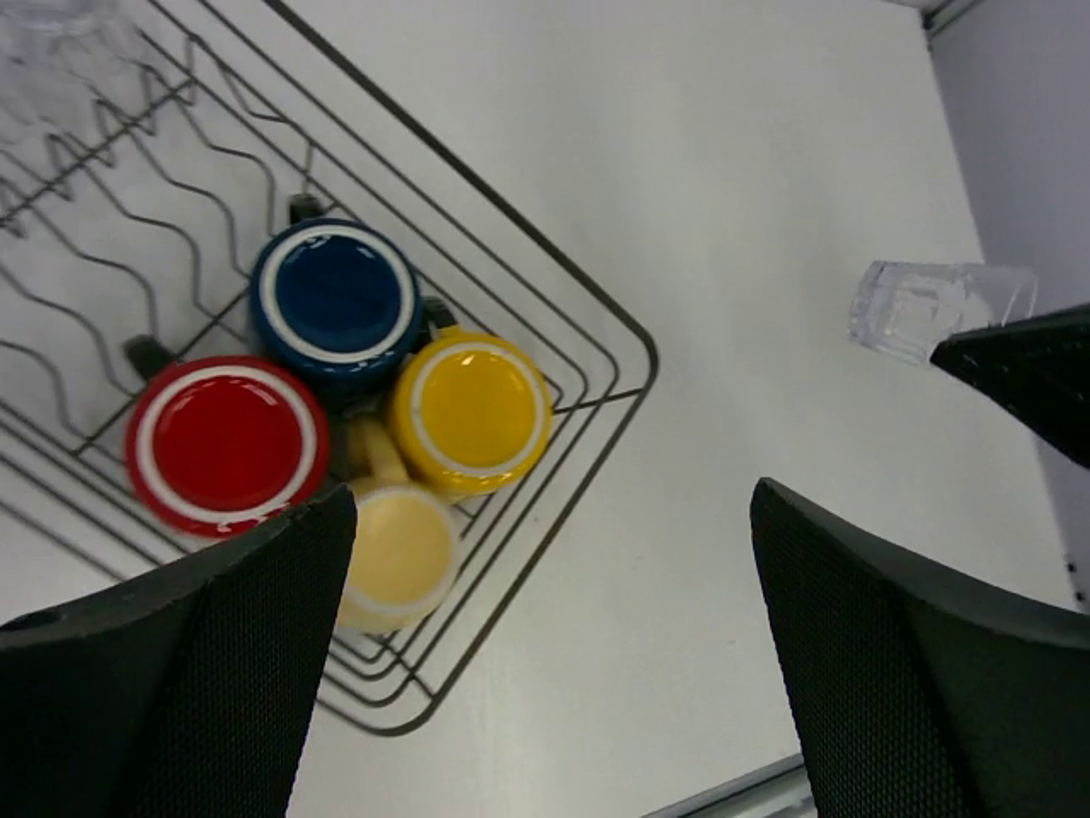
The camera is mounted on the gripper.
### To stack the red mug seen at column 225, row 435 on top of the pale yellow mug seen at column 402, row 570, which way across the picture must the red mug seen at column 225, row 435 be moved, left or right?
right

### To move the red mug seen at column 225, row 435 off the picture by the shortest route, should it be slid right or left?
left

